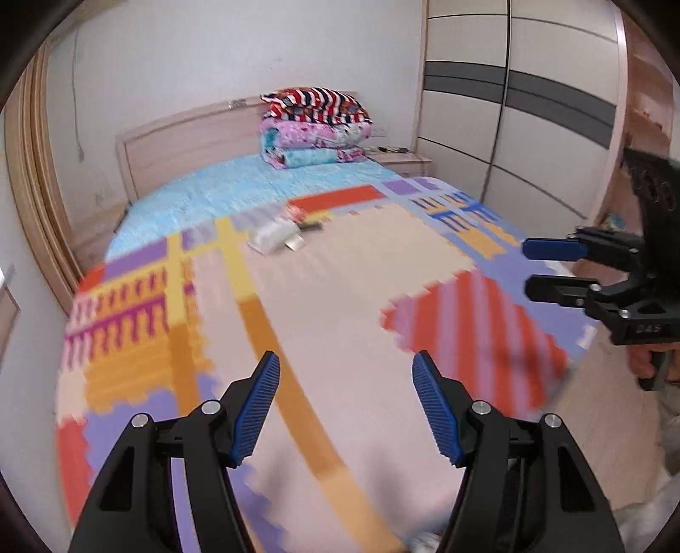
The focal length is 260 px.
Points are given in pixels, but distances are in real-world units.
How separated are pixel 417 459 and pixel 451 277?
0.223 metres

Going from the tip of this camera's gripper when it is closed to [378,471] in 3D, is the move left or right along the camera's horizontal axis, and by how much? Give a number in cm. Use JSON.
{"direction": "right", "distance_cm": 2.3}

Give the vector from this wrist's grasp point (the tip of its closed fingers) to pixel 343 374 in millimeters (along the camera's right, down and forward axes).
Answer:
(-3, 37, 88)

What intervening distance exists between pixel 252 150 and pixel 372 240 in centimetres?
171.0

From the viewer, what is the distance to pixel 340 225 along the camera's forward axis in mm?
385

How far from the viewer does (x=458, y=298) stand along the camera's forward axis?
0.952ft

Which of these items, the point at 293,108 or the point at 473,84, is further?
the point at 473,84

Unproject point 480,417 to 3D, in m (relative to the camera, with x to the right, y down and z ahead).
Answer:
(0.042, 0.040, 0.068)

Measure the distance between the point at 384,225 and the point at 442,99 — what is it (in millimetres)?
2076

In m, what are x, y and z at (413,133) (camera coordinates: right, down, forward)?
(0.608, -1.457, 2.049)

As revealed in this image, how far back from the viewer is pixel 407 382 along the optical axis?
215 mm

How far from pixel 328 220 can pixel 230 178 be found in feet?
4.076

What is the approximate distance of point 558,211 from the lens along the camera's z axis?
121.1 centimetres

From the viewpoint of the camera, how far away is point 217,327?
243 millimetres

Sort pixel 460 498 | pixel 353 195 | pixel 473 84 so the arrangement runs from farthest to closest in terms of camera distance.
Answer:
pixel 473 84 → pixel 353 195 → pixel 460 498

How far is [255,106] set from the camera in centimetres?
137.2

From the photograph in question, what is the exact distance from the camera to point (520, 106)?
111.7 cm

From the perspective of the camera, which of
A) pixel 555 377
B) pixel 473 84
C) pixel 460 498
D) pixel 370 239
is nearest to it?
pixel 460 498

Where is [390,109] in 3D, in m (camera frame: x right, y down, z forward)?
(0.367, -1.544, 1.816)

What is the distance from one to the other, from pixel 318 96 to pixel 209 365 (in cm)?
157.1

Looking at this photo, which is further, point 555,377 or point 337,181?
point 337,181

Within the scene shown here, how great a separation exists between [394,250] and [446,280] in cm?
8.2

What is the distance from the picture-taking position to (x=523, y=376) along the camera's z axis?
0.702 feet

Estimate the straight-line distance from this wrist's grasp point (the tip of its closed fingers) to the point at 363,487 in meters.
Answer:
0.109

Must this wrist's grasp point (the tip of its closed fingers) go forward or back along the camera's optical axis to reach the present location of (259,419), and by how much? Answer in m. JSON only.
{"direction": "back", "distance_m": 0.046}

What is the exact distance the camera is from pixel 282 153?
133.8 centimetres

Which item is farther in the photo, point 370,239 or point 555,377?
point 370,239
